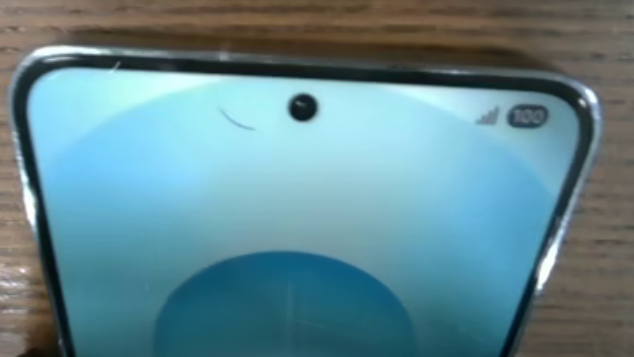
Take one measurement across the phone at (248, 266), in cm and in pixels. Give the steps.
Actual span ≈ 7.2 cm
Opposite edges: (44, 266), (550, 266)
Span in pixels = 550 − 44 = 506 px
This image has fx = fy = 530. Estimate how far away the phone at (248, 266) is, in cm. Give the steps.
Depth = focal length × actual span / span in pixels = 530 × 7.2 / 506 = 7.5 cm
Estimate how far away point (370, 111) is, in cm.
6.3
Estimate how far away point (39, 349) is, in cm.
9.4
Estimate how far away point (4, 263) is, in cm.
8.6
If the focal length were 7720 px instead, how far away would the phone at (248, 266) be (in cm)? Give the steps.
Depth = focal length × actual span / span in pixels = 7720 × 7.2 / 506 = 109.8 cm
